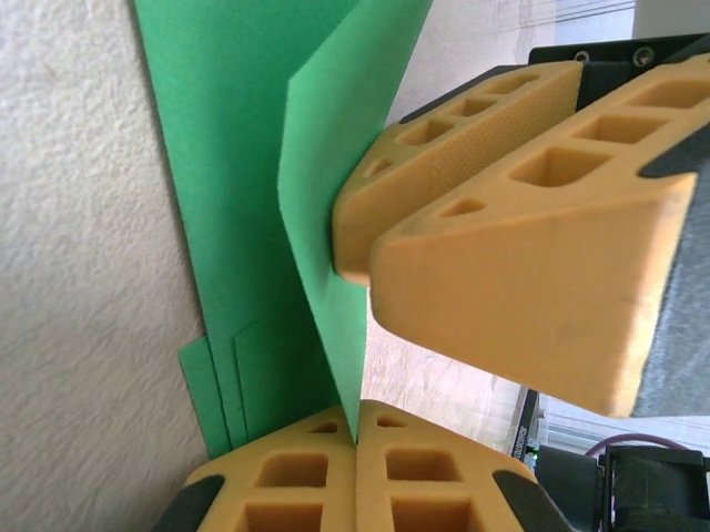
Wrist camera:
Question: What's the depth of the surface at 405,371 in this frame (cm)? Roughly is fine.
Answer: 15 cm

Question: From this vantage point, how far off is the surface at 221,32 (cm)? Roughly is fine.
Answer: 7 cm

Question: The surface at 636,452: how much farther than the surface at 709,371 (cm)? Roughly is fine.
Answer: 29 cm

